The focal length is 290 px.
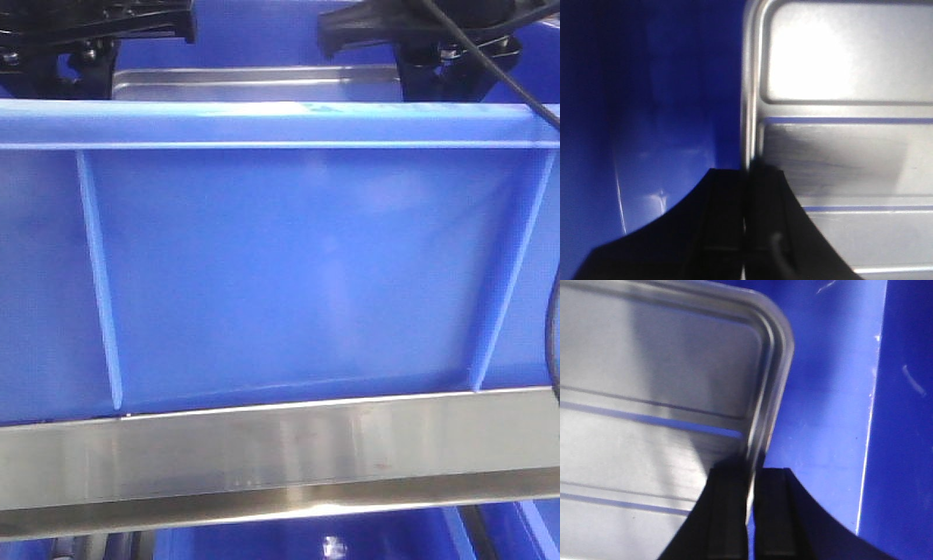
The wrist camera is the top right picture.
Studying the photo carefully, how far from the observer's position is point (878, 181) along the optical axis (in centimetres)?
13.0

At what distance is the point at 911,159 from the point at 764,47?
3.23 inches

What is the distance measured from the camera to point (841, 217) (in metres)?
0.136

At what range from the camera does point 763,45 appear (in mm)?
104

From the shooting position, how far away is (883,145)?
12.4 centimetres

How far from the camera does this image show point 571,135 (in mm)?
141

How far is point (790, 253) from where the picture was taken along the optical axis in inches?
2.68

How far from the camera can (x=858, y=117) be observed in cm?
11.6

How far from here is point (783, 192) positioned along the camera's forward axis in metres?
0.097

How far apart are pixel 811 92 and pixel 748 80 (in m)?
0.025

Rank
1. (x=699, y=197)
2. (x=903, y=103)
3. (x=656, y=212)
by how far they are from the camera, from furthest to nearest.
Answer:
(x=656, y=212), (x=903, y=103), (x=699, y=197)

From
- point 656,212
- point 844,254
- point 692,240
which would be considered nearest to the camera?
point 692,240

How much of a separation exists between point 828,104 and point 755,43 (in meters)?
0.038

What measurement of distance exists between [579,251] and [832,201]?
0.407ft

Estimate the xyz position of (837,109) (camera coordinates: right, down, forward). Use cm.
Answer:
(3.9, -0.7, 11.5)

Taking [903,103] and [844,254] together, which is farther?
[844,254]

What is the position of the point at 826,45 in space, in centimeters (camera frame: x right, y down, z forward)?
(3.1, -3.0, 10.5)

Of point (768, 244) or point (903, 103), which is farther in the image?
point (903, 103)

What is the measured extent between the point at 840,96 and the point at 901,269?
3.86 inches

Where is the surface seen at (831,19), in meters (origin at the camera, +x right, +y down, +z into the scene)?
(0.032, -0.038, 0.102)

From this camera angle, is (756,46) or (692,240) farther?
(756,46)

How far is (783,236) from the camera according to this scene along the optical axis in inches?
2.94

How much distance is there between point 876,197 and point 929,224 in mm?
32
